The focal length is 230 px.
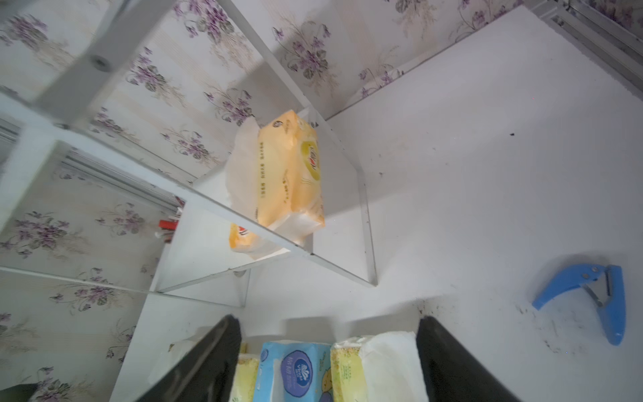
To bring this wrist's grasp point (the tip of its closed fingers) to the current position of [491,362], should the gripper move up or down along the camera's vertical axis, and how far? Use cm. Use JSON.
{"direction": "down", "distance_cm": 10.2}

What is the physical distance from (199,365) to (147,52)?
65.1cm

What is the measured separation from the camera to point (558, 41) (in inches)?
12.85

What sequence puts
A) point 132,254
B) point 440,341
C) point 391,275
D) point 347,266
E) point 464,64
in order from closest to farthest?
1. point 440,341
2. point 391,275
3. point 347,266
4. point 464,64
5. point 132,254

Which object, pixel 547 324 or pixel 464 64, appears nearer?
pixel 547 324

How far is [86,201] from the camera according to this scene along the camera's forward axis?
714 millimetres

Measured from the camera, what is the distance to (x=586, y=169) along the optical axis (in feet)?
0.811

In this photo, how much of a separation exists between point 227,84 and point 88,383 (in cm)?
83.6

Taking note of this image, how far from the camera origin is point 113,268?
72.1 centimetres

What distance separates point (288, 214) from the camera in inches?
7.26

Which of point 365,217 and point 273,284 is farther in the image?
point 273,284

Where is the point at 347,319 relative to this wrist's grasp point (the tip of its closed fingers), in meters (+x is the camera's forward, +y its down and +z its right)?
(0.229, 0.110, 0.033)

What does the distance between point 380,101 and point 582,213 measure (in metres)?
0.359

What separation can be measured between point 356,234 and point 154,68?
57.7 centimetres

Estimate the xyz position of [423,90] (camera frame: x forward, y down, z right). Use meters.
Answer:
(0.431, -0.195, 0.191)

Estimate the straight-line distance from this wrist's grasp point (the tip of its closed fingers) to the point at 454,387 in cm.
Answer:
4.7

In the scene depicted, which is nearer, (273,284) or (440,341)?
(440,341)

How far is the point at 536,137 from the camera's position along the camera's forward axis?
11.37 inches

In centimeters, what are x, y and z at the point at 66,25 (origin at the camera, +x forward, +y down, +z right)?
(44.7, -32.2, -51.2)

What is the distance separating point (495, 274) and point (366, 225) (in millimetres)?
175

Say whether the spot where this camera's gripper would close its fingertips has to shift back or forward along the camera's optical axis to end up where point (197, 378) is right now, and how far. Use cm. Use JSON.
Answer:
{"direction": "back", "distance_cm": 2.8}

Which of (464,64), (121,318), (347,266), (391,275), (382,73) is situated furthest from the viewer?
(121,318)

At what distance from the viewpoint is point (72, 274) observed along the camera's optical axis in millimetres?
644

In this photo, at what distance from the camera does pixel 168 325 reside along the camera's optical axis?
57.6 cm

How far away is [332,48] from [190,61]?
0.325 metres

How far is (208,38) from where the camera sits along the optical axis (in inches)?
18.95

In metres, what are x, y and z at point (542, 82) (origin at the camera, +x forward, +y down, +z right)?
(0.314, -0.153, 0.305)
